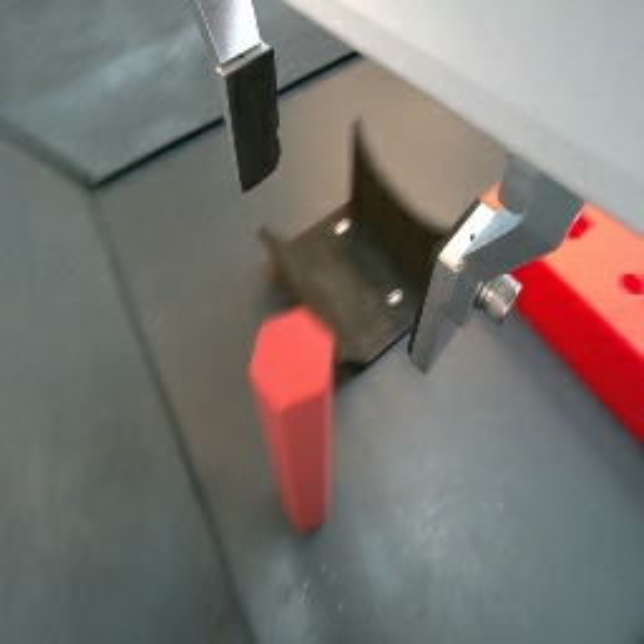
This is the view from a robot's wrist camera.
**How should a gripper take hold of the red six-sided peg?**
Close the fingers on two opposite flat sides, keeping the peg upright.

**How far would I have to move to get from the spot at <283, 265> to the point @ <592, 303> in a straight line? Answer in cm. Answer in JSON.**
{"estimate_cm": 22.9}

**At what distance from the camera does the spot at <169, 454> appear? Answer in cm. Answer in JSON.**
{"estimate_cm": 27.5}

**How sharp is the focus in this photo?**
Somewhat soft and blurry

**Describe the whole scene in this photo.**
Two gripper fingers reach in over a grey work surface. Below them are a red six-sided peg and a dark, curved-sided holder with two shiny fasteners. A red block with holes sits at the right edge.

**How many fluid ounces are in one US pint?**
16 US fluid ounces

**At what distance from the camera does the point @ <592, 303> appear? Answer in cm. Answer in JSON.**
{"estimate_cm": 27.8}

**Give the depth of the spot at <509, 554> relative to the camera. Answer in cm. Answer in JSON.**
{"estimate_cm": 25.6}

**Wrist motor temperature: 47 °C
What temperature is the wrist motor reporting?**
47 °C

